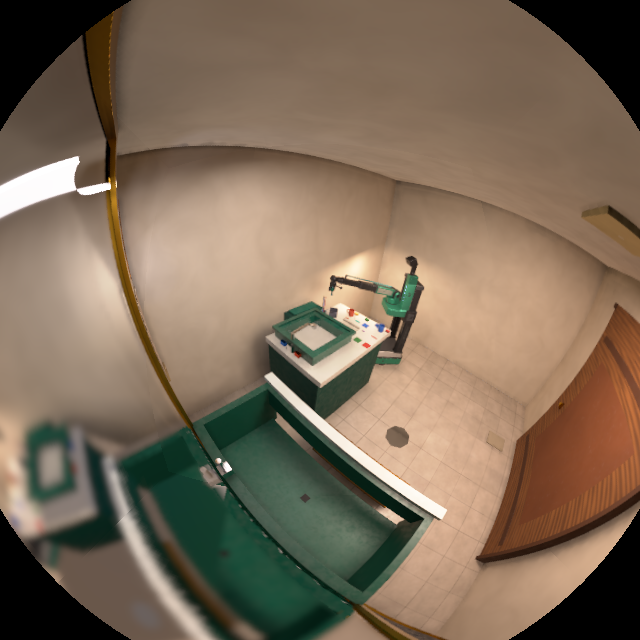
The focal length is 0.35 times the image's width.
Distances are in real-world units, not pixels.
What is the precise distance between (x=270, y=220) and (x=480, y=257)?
8.908 ft

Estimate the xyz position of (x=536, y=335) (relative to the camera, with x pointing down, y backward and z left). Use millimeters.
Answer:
(217, -2087, -3034)

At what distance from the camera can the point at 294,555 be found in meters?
0.712

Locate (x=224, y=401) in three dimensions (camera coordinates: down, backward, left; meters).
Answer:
(0.951, -2.333, 1.114)

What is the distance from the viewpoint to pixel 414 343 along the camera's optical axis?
11.894 ft

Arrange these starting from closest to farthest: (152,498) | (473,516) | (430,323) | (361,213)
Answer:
(152,498)
(473,516)
(361,213)
(430,323)

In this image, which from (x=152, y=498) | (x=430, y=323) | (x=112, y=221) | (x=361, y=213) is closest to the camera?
(x=152, y=498)

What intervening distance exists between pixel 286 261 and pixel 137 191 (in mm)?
1532

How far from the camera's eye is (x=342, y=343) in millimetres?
2047

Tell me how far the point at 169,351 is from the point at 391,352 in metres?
2.691

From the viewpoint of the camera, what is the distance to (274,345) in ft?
6.643

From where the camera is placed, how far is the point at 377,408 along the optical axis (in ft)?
8.116

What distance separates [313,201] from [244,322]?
1.409 m

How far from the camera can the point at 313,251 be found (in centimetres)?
239.6

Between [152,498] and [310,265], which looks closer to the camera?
[152,498]

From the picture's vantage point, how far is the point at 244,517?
2.047 ft

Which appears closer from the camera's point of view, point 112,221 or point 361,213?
point 112,221

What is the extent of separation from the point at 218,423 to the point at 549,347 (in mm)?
4065

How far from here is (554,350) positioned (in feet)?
6.198

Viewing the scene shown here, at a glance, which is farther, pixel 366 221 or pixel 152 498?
pixel 366 221

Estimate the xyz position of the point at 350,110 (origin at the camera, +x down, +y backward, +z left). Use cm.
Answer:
(-78.6, -57.3, -11.4)

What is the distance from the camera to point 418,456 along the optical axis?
6.311ft

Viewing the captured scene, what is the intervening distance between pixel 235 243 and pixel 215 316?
0.672 m
